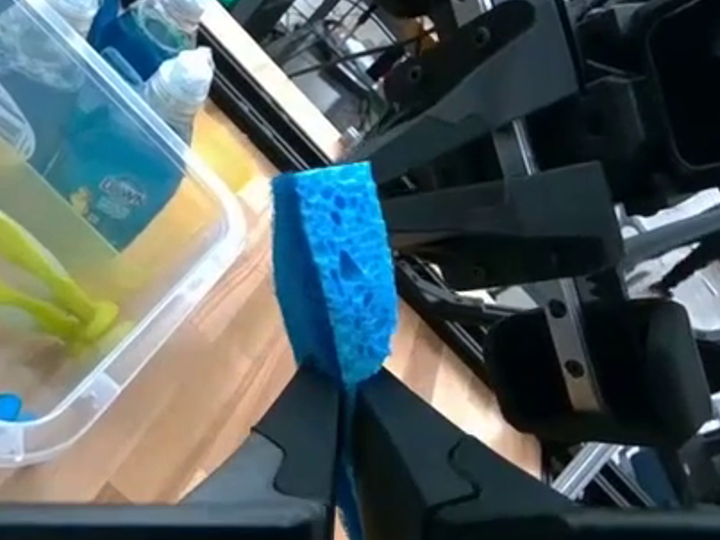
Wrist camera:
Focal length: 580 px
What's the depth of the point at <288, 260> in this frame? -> approx. 9.7 cm
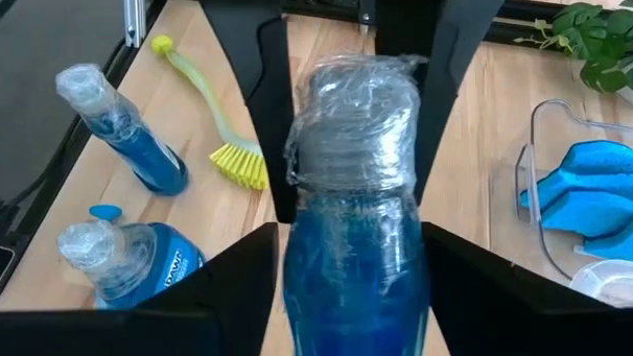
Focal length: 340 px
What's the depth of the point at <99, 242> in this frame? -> approx. 19.6 cm
